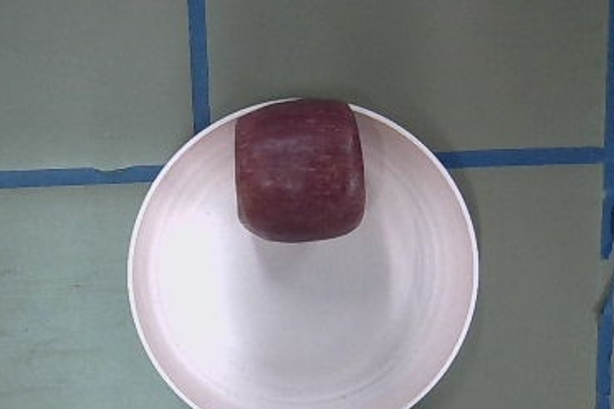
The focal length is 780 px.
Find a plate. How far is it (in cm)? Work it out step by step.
Position in the image: (303, 356)
Edges: (128, 275), (477, 275)
Apparent size = 477 - 128 = 349 px
Physical size ~ 19.6 cm
Depth = focal length * physical size / apparent size = 780 * 19.6 / 349 = 43.8 cm
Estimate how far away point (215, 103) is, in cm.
44.4
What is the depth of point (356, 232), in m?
0.454
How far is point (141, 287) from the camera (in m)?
0.439
